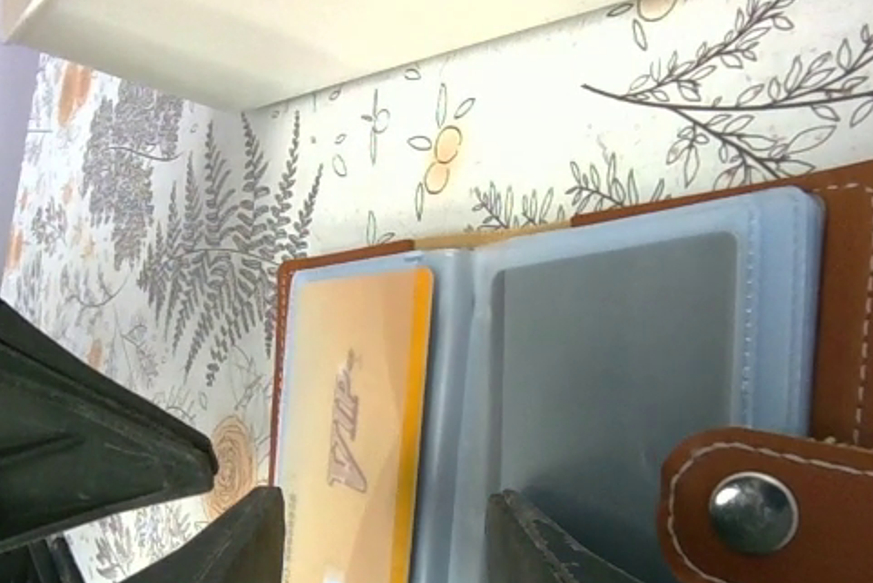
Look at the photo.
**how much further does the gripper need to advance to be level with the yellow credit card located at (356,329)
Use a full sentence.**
The yellow credit card located at (356,329) lies ahead of the gripper tips, along the gripper axis, by 5.2 cm.

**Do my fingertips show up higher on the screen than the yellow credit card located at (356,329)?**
No.

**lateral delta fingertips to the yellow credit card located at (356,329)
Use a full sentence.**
Measured sideways from the fingers, the position of the yellow credit card located at (356,329) is 0.7 cm left.

